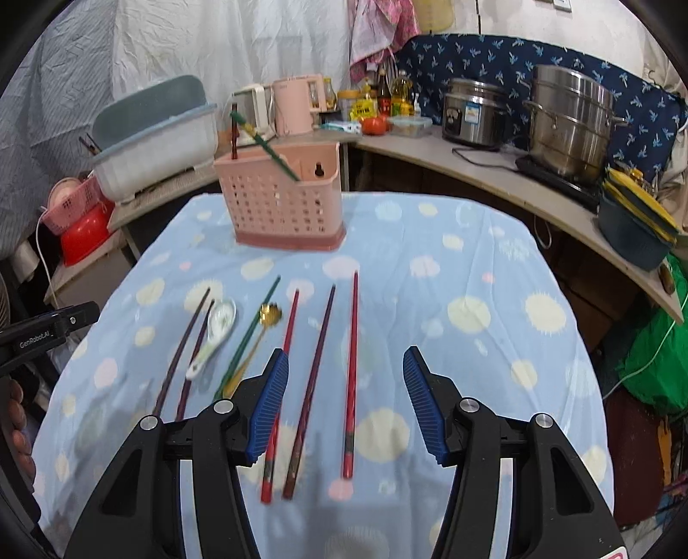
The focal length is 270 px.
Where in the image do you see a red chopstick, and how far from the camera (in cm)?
(351, 373), 24.1 cm

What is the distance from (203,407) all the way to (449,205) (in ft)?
1.589

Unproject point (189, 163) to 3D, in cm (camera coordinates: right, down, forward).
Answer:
(-45.3, -36.5, 61.2)

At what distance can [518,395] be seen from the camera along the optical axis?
19.9cm

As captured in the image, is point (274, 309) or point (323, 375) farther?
point (274, 309)

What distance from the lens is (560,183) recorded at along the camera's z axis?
1.669ft

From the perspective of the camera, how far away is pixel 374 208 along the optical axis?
44.4cm

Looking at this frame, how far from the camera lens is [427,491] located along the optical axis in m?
0.156

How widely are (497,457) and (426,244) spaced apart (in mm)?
360

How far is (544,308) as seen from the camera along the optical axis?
265mm

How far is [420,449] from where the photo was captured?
0.183m

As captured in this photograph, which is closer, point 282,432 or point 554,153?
point 282,432

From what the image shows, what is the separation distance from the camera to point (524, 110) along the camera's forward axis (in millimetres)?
732

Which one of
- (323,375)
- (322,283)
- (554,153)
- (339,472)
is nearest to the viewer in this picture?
(339,472)

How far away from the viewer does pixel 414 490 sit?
0.517 ft

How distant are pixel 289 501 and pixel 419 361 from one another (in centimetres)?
16.4

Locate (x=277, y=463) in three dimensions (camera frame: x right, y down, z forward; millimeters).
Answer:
(-56, 143, 180)

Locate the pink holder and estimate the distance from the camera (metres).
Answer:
[283, 202], 0.347 metres

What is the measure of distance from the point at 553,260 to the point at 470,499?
747 millimetres
